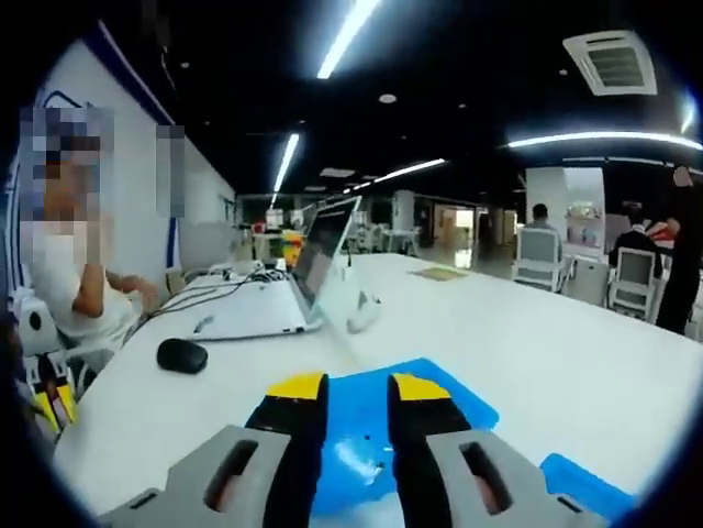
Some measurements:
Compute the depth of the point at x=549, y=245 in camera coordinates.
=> 162.5 cm
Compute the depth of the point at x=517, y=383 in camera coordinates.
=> 23.3 cm
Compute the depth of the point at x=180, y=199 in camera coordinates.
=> 265.0 cm
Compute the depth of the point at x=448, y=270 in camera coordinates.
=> 101.6 cm
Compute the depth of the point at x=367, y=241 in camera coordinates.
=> 511.4 cm
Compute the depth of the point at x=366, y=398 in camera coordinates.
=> 21.2 cm
